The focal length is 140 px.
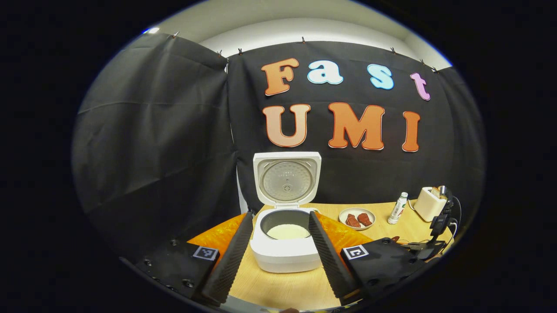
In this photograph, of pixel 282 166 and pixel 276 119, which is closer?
pixel 282 166

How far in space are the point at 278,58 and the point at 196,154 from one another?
0.952 meters

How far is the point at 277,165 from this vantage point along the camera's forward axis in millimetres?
457

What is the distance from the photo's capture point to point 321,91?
742 mm

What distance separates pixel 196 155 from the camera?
2.282 ft

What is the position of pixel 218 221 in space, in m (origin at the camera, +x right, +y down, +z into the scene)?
(-0.426, 0.506, 0.840)

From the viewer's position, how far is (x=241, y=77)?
91.2 centimetres

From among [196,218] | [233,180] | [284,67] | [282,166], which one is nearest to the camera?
[282,166]

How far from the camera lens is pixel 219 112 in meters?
0.879

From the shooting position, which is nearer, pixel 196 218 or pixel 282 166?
pixel 282 166

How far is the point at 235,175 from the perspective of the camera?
1.073 metres

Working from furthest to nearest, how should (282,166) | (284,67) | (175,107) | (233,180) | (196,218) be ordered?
1. (233,180)
2. (284,67)
3. (196,218)
4. (175,107)
5. (282,166)

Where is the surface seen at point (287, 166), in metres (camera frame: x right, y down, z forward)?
(0.031, 0.025, 0.455)

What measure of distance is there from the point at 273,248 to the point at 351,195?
0.714 meters

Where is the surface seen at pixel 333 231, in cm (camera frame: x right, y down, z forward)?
(4.9, 7.1, 10.0)

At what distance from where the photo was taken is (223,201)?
922 millimetres

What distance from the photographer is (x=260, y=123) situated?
0.961m

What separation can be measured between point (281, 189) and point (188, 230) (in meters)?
0.634

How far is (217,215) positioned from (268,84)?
110.9cm

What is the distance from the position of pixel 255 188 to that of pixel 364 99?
3.612 feet

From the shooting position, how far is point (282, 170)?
18.29 inches

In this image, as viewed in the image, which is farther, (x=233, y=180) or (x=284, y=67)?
(x=233, y=180)

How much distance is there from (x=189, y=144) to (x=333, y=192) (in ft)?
3.074
